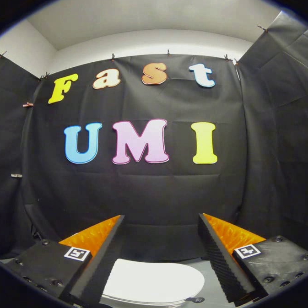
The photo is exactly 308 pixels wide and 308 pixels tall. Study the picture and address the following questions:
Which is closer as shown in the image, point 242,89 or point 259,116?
point 259,116

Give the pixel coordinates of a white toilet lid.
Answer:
(153,281)

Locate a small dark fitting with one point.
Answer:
(196, 299)

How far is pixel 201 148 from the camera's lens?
3.139ft

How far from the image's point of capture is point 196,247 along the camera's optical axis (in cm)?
85.3

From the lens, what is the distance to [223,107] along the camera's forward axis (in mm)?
1026

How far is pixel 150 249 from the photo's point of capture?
84.4cm

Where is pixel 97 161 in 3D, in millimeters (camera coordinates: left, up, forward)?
(378, -54, 947)

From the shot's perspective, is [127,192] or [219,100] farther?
[219,100]

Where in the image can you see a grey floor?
[216,288]

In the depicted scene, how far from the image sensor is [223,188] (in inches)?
35.98

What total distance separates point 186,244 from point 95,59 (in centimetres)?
208.3

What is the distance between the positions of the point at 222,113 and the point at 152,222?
3.322 ft

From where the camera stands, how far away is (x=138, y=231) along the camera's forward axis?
2.830 ft

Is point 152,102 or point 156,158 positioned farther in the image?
point 152,102

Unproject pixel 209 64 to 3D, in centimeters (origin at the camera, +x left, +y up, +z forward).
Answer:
(-51.5, 99.4, 113.2)

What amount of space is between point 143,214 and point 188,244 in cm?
41.7

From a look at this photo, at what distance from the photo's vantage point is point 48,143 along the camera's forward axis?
3.195 feet

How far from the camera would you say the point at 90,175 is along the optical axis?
932 mm

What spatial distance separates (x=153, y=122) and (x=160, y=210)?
2.189 ft
